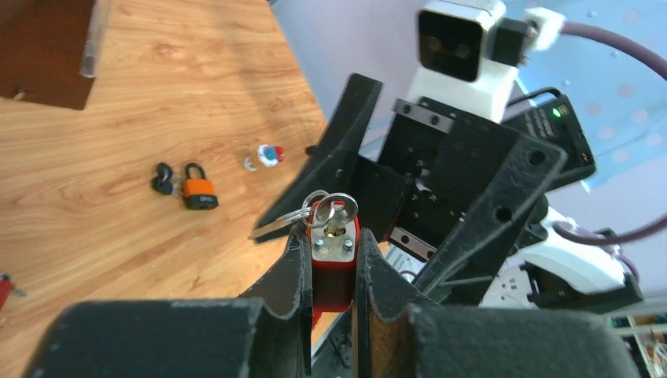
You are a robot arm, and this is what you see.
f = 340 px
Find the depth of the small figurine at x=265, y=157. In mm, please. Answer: 576
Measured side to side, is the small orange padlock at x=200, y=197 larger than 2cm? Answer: yes
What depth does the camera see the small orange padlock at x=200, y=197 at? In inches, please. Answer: 19.0
